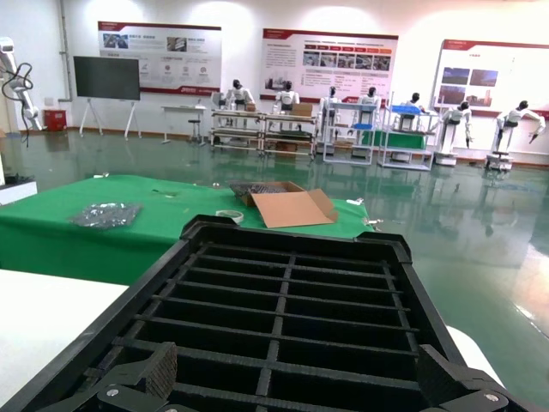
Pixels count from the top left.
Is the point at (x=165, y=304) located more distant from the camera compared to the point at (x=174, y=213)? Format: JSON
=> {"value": false}
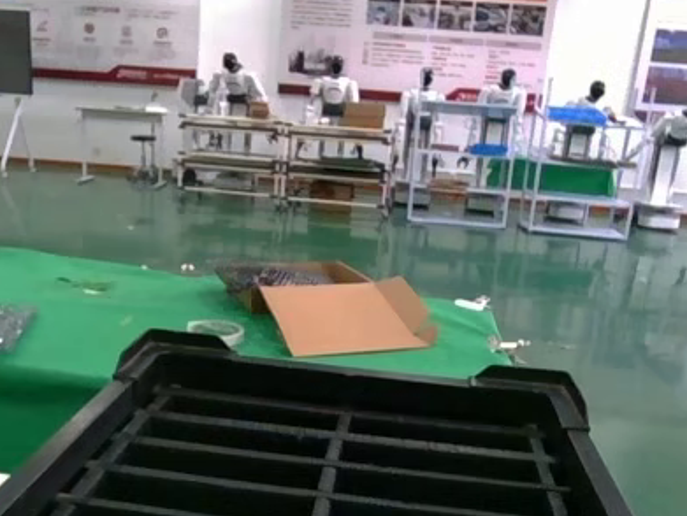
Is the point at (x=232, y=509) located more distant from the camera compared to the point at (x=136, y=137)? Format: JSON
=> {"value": false}
